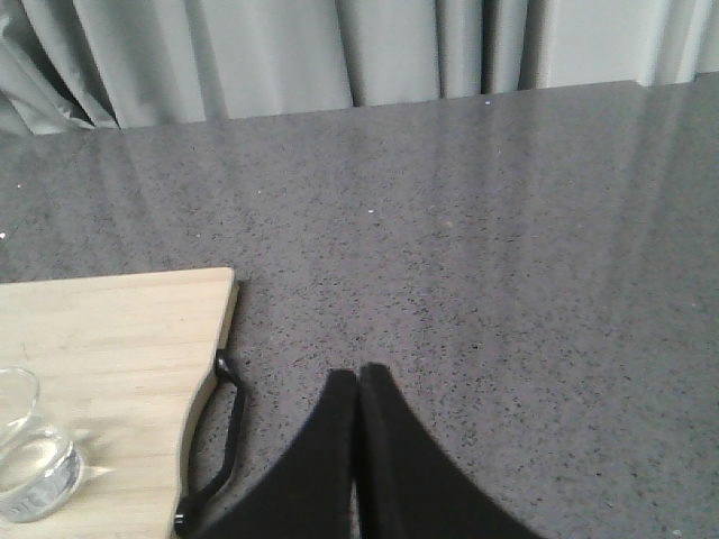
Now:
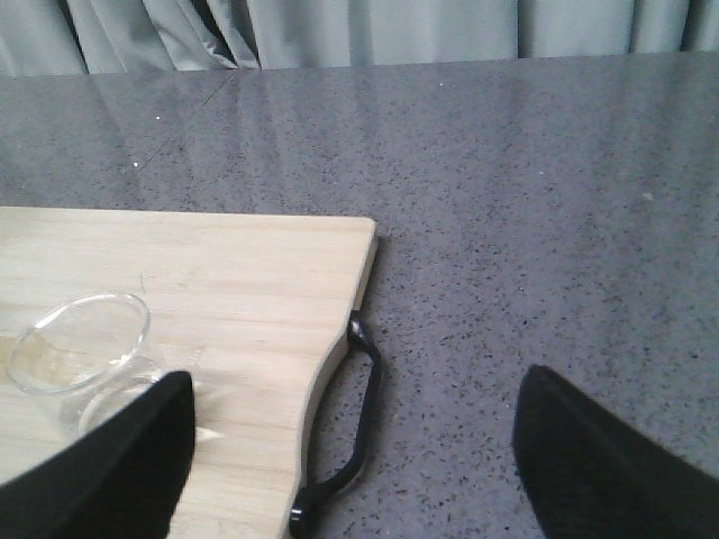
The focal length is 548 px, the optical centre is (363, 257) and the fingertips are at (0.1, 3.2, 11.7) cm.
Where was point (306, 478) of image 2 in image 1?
[187, 490]
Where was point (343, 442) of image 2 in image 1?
[216, 458]
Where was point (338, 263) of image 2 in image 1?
[203, 310]
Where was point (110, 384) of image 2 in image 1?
[9, 443]
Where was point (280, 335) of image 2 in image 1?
[156, 379]
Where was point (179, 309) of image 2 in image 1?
[62, 370]
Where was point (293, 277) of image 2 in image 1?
[164, 328]
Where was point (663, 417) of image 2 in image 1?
[452, 396]
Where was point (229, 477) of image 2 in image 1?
[122, 500]
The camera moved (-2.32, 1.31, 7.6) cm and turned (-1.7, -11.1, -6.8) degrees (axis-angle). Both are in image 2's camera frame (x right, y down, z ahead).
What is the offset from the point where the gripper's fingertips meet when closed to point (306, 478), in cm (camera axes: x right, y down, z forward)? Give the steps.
In image 1: (187, 490)
Lens distortion: small
Without the rotation = (187, 490) rotated by (1.7, 11.1, 6.8) degrees = (276, 446)
Shift in y = 446 - 478 = -32 px
Pixels from centre = 446 - 257 = 189 px
Depth = (focal length * move down - pixels from centre * move ahead) / shift = (548 * 1.31 - 189 * 7.6) / (-32) = (717.88 - 1436.4) / (-32) = -718.52 / (-32) = 22.5 cm
Right of the camera = (x - centre x) * depth / focal length = (306 - 363) * 22.5 / 548 = -2.3 cm
Down from the camera = (y - centre y) * depth / focal length = (478 - 257) * 22.5 / 548 = 9.1 cm
From the fingertips = (right, down, depth) - fingertips = (-2.3, 9.1, 22.5) - (0.1, 3.2, 11.7) = (-2.4, 5.9, 10.8) cm
Between the fingers? no
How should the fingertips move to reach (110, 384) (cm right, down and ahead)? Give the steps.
In image 1: (9, 443)
Lens distortion: small, but the parallax is too slight for a reliable depth
Depth by eye ~ 19.9 cm
Right of the camera = (x - centre x) * depth / focal length = (110 - 363) * 19.9 / 548 = -9.2 cm
Down from the camera = (y - centre y) * depth / focal length = (384 - 257) * 19.9 / 548 = 4.6 cm
From the fingertips = (right, down, depth) - fingertips = (-9.2, 4.6, 19.9) - (0.1, 3.2, 11.7) = (-9.3, 1.4, 8.2) cm
Between the fingers? no
